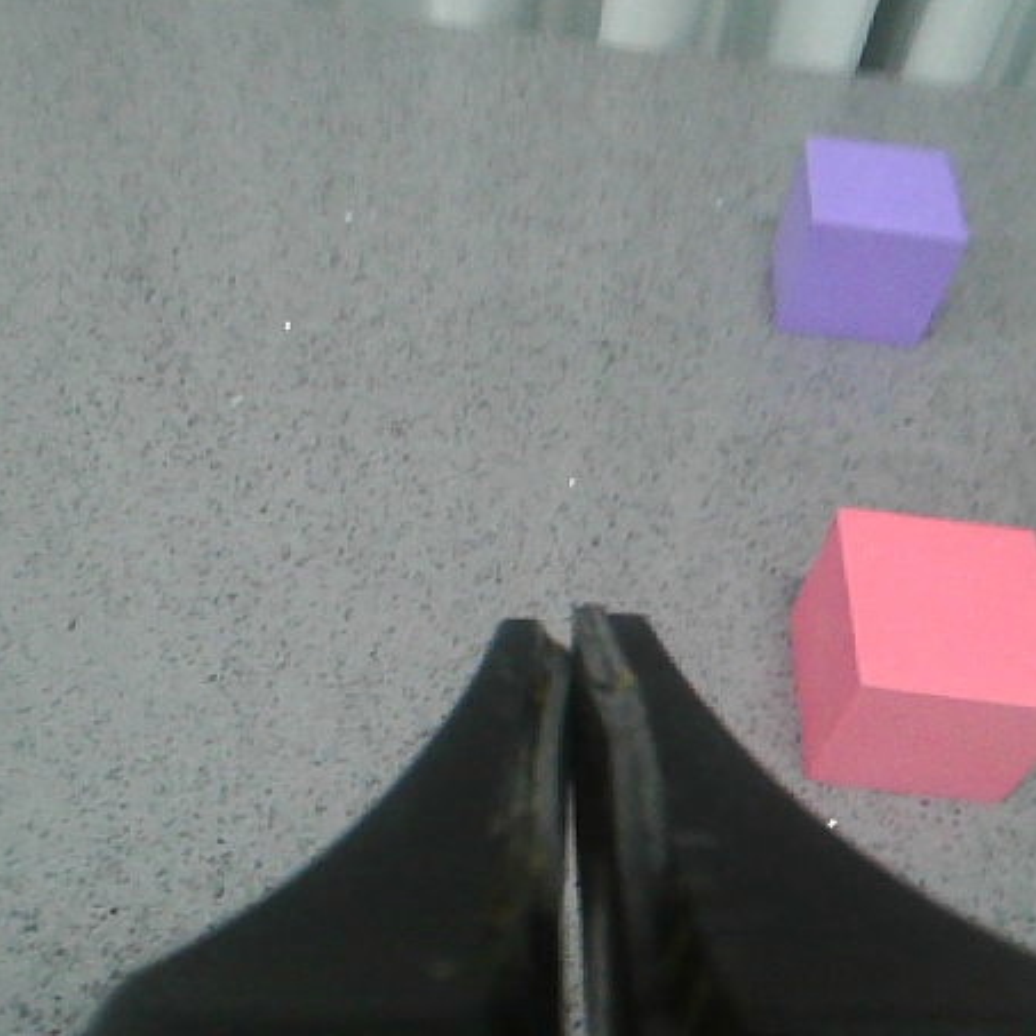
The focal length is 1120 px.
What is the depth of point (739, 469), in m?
0.423
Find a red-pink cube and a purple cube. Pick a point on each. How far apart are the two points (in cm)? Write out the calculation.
Red-pink cube: at (934, 668), depth ≈ 30.2 cm
Purple cube: at (872, 229), depth ≈ 43.5 cm
Gap across the image ≈ 14.4 cm
Depth gap = 43.5 - 30.2 = 13.3 cm
Straight-line distance = sqrt(gap across the image^2 + depth gap^2) = sqrt(14.4^2 + 13.3^2) = 19.6 cm
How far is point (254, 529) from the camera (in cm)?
38.4
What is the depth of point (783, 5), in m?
0.625
